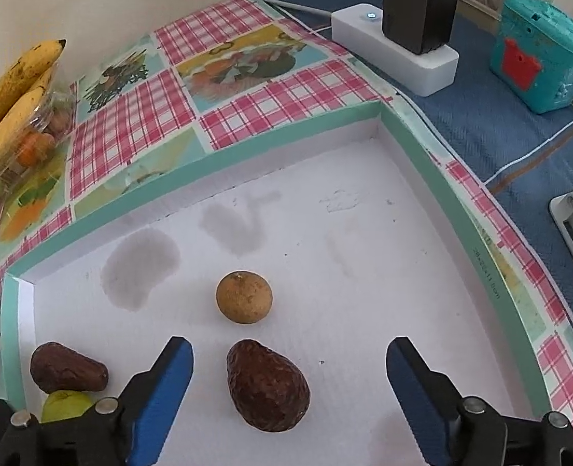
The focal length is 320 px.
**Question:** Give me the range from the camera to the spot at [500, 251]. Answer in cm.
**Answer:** It's 15.2 centimetres away.

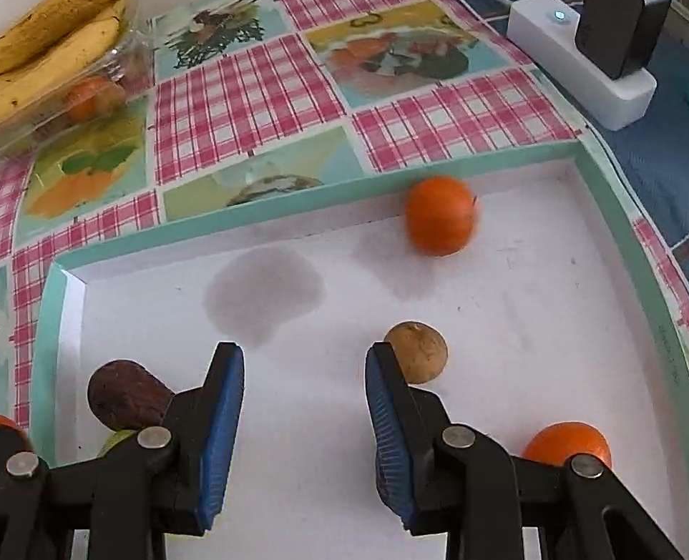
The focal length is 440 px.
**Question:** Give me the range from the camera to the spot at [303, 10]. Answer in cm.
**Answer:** It's 31.4 centimetres away.

